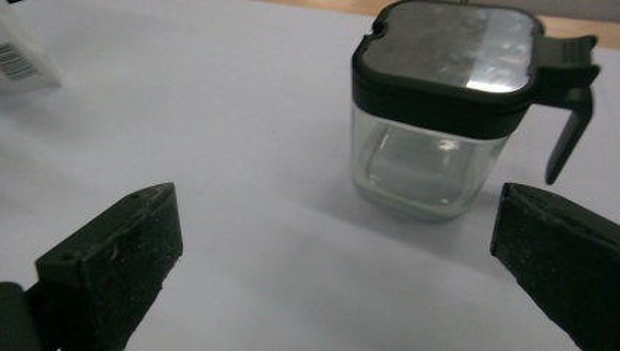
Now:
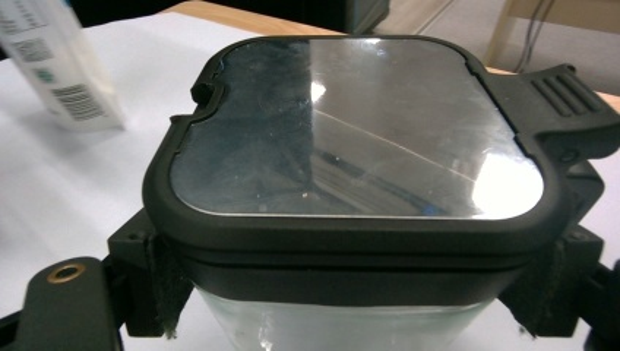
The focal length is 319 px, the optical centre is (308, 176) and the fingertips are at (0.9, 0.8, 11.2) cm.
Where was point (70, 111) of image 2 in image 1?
[5, 71]
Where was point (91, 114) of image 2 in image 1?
[25, 73]
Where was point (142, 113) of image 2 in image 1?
[77, 71]
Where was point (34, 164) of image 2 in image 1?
out of view
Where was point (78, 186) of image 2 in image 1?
[38, 138]
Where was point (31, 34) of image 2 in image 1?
out of view
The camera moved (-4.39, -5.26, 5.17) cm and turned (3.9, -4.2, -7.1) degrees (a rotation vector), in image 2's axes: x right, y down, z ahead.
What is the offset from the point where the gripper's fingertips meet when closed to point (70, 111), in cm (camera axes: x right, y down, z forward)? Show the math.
Same point in image 1: (5, 71)
Lens distortion: small
Without the rotation = (5, 71) rotated by (-3.9, 4.2, 7.1) degrees = (65, 68)
Disparity in y = 68 − 111 = -43 px
Pixels from centre = 68 − 176 = -108 px
Depth = (focal length × move down − pixels from centre × move ahead) / disparity = (319 × (-5.26) − (-108) × 5.17) / (-43) = (-1677.94 − (-558.36)) / (-43) = -1119.58 / (-43) = 26.0 cm
Right of the camera ≈ -19.6 cm
Down from the camera ≈ -5.3 cm
Offset = (right, down, depth) − fingertips = (-19.6, -5.3, 26.0) − (0.9, 0.8, 11.2) = (-20.5, -6.1, 14.8) cm
Between the fingers? no
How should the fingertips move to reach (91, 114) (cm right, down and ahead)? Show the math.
Same point in image 1: (25, 73)
Lens distortion: small
Without the rotation = (25, 73) rotated by (-3.9, 4.2, 7.1) degrees = (82, 72)
Disparity in y = 72 − 114 = -42 px
Pixels from centre = 72 − 176 = -104 px
Depth = (focal length × move down − pixels from centre × move ahead) / disparity = (319 × (-5.26) − (-104) × 5.17) / (-42) = (-1677.94 − (-537.68)) / (-42) = -1140.26 / (-42) = 27.1 cm
Right of the camera ≈ -18.7 cm
Down from the camera ≈ -5.3 cm
Offset = (right, down, depth) − fingertips = (-18.7, -5.3, 27.1) − (0.9, 0.8, 11.2) = (-19.6, -6.1, 15.9) cm
Between the fingers? no
